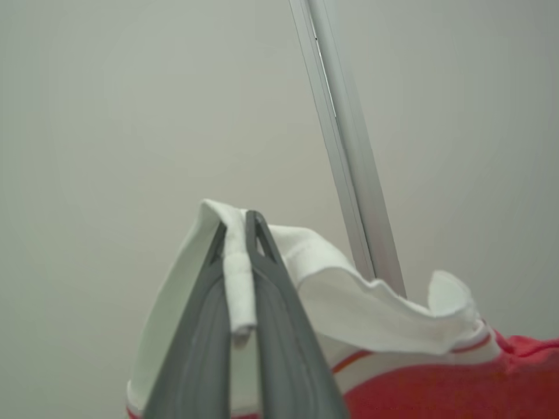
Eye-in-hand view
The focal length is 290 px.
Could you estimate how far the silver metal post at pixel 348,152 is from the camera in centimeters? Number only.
44.1
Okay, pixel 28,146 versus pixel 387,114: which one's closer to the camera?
pixel 28,146
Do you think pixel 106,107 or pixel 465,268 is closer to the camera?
pixel 106,107
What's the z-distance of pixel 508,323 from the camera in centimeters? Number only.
47.3
